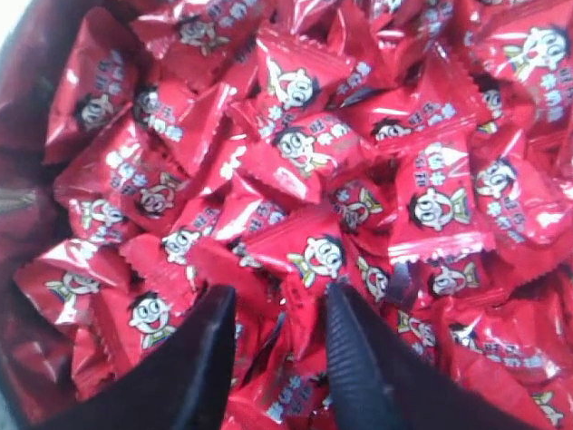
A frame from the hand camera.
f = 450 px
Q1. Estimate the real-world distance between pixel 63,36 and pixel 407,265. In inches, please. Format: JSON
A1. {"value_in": 4.9}

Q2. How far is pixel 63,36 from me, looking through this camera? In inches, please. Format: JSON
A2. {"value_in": 5.1}

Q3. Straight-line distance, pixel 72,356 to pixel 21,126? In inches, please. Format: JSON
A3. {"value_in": 2.8}

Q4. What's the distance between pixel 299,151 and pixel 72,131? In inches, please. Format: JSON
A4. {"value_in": 2.6}

